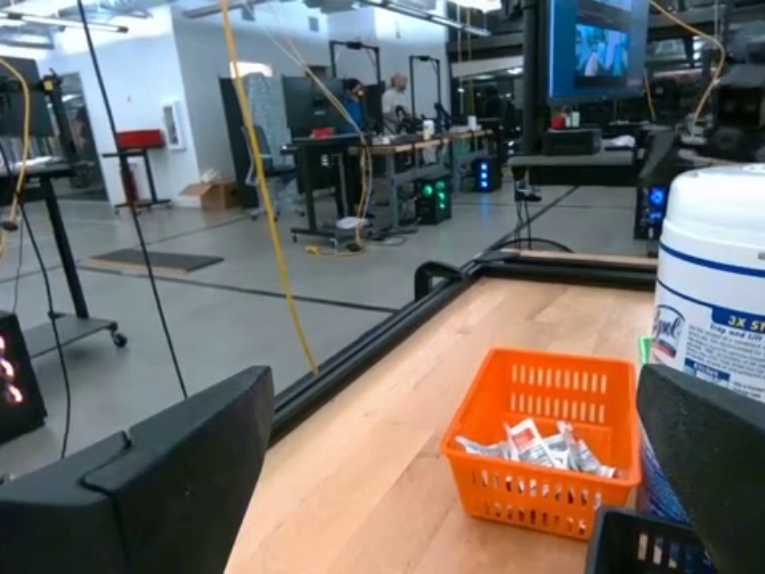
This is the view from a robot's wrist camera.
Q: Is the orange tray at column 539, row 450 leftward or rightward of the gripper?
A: right
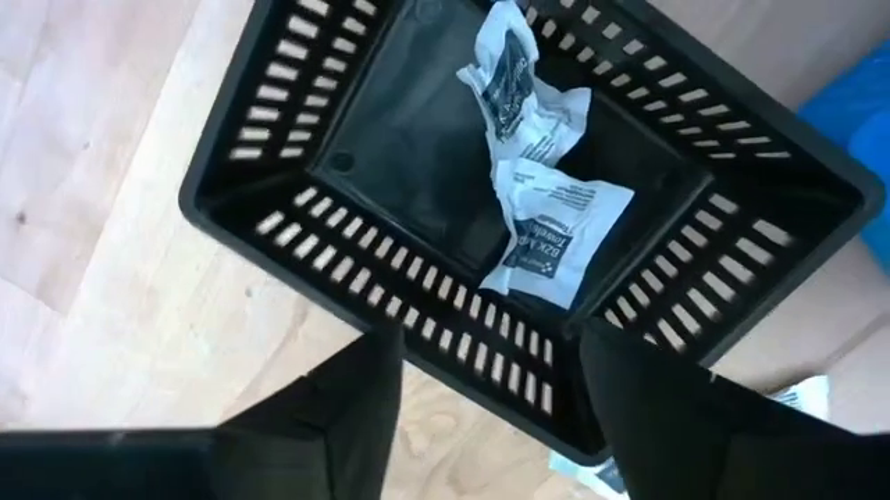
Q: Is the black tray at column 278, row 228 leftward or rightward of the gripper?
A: left
